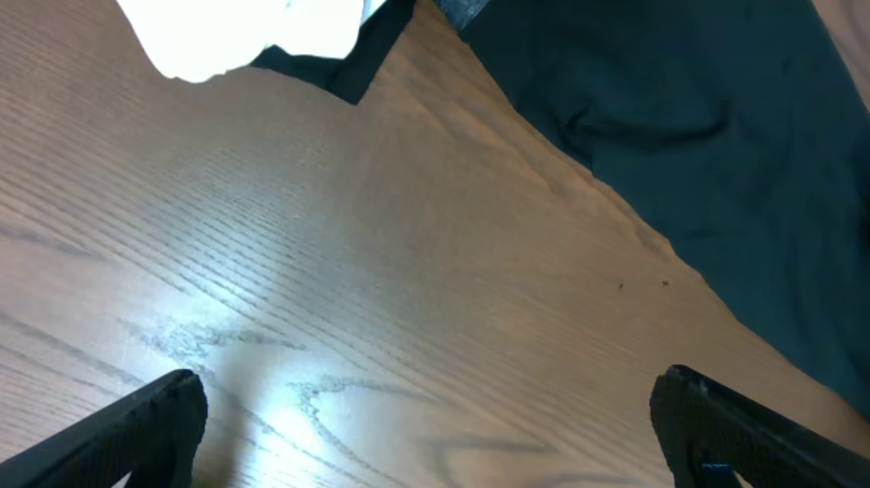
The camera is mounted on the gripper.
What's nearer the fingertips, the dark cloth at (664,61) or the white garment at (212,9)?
The white garment.
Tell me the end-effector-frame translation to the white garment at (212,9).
Left by 115 mm, up by 64 mm, forward by 202 mm.
